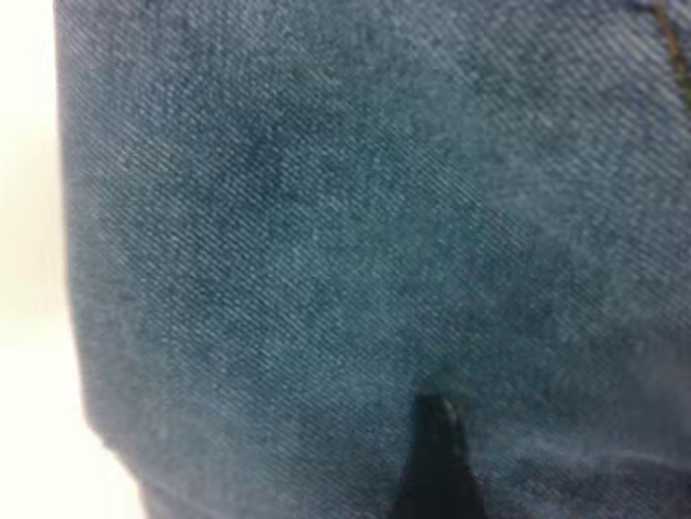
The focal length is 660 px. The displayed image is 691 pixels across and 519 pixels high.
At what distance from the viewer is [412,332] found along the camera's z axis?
0.116m

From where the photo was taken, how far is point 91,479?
19.2 centimetres

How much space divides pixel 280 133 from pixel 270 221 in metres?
0.015

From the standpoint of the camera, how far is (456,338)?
0.115 m

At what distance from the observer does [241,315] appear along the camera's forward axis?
0.120 metres

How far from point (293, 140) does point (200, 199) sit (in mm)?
20

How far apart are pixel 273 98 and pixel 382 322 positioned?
1.69 inches

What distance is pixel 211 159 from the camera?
4.46 inches

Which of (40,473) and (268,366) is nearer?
(268,366)

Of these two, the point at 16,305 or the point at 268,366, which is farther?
the point at 16,305

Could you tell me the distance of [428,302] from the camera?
0.115m

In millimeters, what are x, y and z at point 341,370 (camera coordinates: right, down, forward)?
(0, 19, 120)

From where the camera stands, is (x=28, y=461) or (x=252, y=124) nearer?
(x=252, y=124)

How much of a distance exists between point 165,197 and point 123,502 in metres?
0.114

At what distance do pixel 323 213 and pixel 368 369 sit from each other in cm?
3.0

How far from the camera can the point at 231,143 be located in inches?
4.43

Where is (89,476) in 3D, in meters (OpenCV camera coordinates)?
(-0.073, 0.061, 0.192)

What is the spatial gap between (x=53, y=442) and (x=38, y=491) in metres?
0.020

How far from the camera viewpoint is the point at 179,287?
0.119 metres

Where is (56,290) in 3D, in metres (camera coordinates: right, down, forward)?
(-0.075, 0.007, 0.176)

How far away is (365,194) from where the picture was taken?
0.367ft
